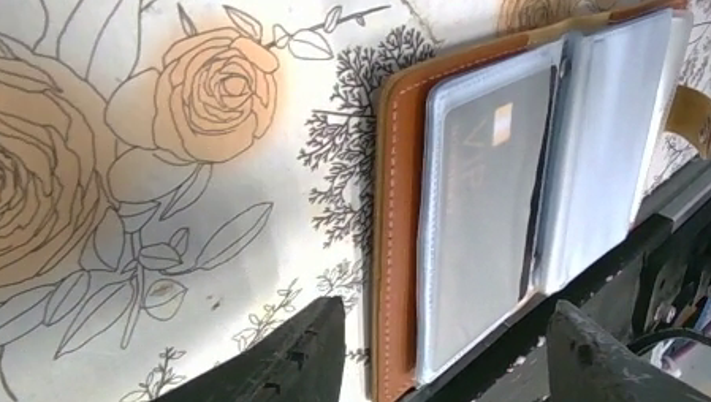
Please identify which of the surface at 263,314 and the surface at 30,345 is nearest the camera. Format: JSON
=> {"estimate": "surface at 30,345"}
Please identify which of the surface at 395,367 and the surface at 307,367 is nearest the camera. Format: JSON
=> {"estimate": "surface at 307,367"}
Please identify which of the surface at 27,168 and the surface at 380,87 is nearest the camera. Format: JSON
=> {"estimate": "surface at 27,168"}
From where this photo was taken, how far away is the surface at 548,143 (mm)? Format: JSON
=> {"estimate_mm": 209}
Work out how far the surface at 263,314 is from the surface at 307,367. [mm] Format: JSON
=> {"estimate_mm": 55}
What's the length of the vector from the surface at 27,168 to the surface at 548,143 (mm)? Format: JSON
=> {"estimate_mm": 147}
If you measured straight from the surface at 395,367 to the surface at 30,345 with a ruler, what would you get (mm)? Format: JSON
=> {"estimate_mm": 104}
